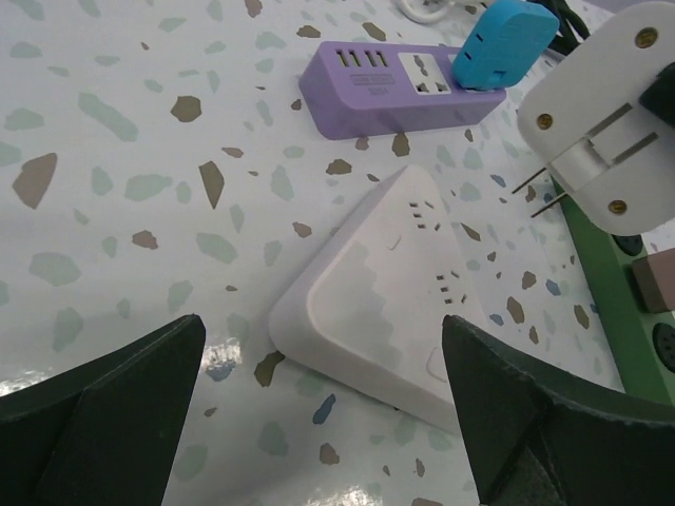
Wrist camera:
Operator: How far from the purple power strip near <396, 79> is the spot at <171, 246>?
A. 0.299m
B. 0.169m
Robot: B. 0.169m
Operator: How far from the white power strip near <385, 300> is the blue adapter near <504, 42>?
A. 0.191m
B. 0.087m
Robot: A. 0.191m
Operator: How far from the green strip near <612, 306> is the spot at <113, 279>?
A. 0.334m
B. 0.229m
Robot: A. 0.334m
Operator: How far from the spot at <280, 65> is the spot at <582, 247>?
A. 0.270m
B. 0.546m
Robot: A. 0.270m
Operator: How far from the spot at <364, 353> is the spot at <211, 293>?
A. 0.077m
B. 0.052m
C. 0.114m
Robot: A. 0.077m
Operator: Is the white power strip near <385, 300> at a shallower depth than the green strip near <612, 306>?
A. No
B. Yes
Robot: B. Yes
